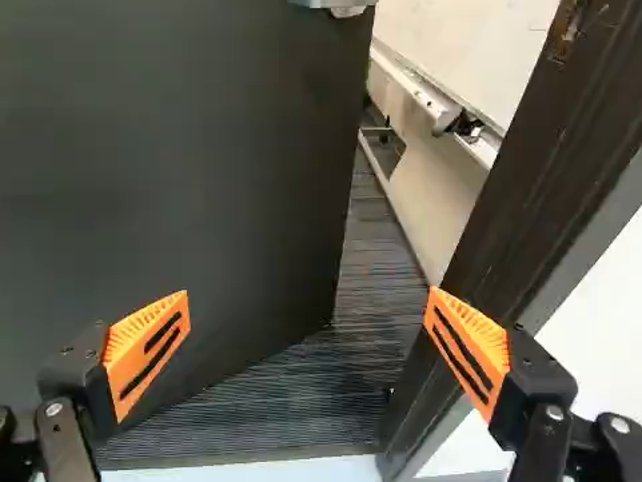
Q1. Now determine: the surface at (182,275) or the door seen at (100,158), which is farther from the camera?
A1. Probably the surface at (182,275).

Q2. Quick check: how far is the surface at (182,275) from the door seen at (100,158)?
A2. Roughly 29.6 cm in a straight line.

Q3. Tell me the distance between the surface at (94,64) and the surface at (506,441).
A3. They're about 53.9 cm apart.

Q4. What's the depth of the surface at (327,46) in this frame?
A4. 56.1 cm.

